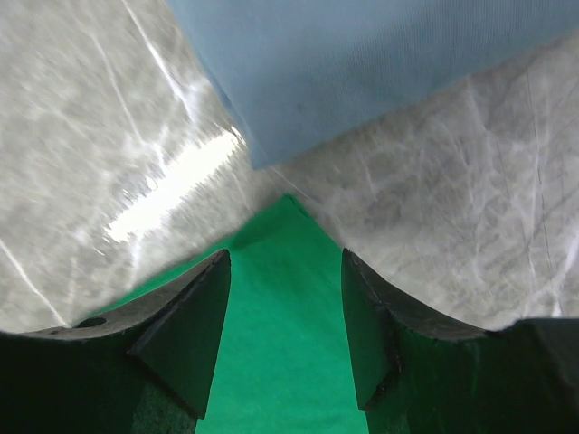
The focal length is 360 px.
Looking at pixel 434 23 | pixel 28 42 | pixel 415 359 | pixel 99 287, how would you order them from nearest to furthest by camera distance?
pixel 415 359, pixel 434 23, pixel 28 42, pixel 99 287

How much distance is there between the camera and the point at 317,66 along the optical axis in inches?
4.09

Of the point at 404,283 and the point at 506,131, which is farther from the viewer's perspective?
the point at 404,283

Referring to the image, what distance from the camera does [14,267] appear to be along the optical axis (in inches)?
6.98

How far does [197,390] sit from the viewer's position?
10.3cm

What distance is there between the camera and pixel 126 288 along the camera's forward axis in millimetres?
178

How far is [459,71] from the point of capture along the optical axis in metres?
0.111

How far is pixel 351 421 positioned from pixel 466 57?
0.191 m

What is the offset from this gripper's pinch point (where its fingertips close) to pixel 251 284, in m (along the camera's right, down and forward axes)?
(-0.016, 0.015, 0.023)

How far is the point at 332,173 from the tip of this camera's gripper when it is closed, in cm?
4.2

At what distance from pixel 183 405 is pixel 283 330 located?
94 millimetres

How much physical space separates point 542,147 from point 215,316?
143 mm

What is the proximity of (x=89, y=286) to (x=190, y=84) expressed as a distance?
0.377 ft

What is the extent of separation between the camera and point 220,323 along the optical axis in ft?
0.428

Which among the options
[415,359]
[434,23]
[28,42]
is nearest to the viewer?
[415,359]

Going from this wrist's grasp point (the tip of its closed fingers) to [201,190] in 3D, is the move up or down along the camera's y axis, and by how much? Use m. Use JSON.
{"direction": "up", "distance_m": 0.029}

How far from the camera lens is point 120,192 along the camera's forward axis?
0.522 ft

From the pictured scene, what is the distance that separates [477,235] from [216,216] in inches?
4.59

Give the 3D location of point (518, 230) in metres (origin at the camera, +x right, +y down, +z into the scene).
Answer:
(0.097, 0.007, 0.155)

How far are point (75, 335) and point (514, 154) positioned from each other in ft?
0.517

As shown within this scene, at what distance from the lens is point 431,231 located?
0.516 ft

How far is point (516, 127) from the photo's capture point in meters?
0.139

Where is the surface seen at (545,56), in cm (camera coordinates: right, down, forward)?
(9.1, -5.8, 12.9)

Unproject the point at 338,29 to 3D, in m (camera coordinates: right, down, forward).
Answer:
(0.012, -0.052, 0.100)

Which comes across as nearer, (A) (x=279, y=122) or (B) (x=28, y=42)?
(A) (x=279, y=122)

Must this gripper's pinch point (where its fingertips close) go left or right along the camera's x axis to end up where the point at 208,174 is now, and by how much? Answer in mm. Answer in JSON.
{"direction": "left", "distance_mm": 33}

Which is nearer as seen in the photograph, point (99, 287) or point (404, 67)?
point (404, 67)
